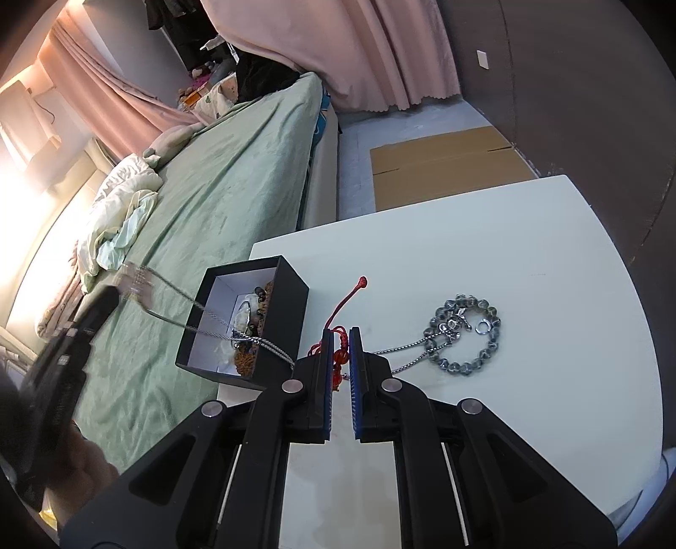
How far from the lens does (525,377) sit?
150 millimetres

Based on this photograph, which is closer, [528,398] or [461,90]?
[528,398]

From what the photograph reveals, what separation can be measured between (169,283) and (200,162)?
2.160ft

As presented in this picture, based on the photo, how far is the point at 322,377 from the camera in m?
0.081

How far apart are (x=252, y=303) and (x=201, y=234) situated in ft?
1.003

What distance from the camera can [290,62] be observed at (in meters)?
1.052

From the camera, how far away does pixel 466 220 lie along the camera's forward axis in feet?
0.828

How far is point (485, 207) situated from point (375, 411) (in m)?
0.263

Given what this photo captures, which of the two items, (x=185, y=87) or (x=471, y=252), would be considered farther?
(x=185, y=87)

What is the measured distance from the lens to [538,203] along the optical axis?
0.222 metres

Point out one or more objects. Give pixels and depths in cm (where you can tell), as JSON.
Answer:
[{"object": "black box", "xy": [292, 292], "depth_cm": 24.5}, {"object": "silver chain", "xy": [168, 319]}, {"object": "worktop", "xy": [549, 262], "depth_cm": 18.7}]

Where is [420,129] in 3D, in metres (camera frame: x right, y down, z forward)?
(0.448, -0.774, 1.220)

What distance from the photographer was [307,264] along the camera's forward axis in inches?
11.92

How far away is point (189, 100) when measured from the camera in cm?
134.0

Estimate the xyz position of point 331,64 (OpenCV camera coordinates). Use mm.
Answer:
(-38, -1164, 1130)

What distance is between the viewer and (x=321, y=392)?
0.074 m

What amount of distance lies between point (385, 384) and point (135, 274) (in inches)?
7.41

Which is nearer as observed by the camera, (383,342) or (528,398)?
(528,398)
